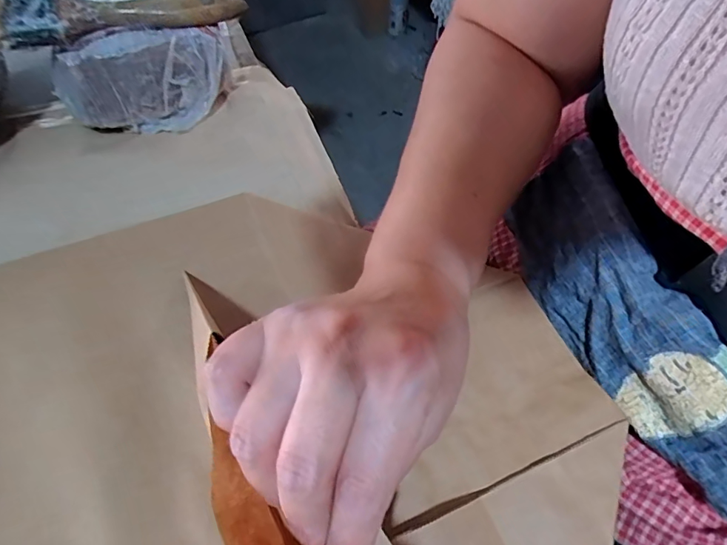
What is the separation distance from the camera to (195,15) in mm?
337

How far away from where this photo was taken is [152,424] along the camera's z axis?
24.2 centimetres

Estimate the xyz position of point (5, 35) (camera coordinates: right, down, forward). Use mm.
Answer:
(-231, -153, 298)

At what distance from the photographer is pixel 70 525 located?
210 millimetres

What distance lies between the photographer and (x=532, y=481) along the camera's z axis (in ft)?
0.698

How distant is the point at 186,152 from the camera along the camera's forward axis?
1.122ft

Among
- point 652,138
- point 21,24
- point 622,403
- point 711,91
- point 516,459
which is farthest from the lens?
point 21,24

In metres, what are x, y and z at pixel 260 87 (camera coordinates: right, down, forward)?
(-0.089, -0.158, 0.397)

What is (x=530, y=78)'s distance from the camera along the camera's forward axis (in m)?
0.266

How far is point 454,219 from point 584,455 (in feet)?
0.416

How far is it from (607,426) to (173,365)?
230 millimetres

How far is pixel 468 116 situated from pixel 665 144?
0.094 meters

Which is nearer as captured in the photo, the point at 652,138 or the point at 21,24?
the point at 652,138

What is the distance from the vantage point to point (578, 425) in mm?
230

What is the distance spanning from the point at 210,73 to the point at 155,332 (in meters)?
0.208

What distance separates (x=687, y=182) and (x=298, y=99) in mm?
289

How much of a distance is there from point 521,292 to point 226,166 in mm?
222

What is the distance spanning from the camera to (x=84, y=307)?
10.79 inches

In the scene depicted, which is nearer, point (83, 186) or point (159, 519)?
point (159, 519)

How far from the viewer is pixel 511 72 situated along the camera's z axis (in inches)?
10.21

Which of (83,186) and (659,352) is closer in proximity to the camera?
(659,352)

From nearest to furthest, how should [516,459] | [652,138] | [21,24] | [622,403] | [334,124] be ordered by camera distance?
[652,138] → [516,459] → [622,403] → [21,24] → [334,124]

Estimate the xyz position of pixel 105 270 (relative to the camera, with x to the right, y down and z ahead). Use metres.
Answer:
(-0.161, -0.001, 0.288)
